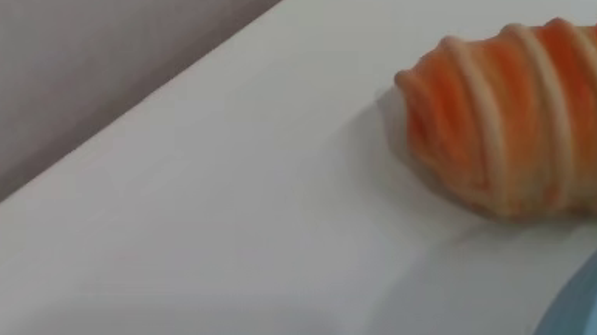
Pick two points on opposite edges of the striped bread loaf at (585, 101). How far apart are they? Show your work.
Real size ≈ 5.9 cm
Opposite edges: (580, 26), (594, 216)
Size in pixels = sqrt((594 - 580)^2 + (216 - 26)^2) = 191 px
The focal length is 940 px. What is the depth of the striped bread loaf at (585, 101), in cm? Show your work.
Depth = focal length * real size / size in pixels = 940 * 5.9 / 191 = 29.0 cm
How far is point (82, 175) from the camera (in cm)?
31.2
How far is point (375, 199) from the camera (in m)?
0.304
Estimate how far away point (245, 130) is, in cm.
32.2
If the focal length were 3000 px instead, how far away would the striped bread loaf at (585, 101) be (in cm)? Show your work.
Depth = focal length * real size / size in pixels = 3000 * 5.9 / 191 = 92.7 cm
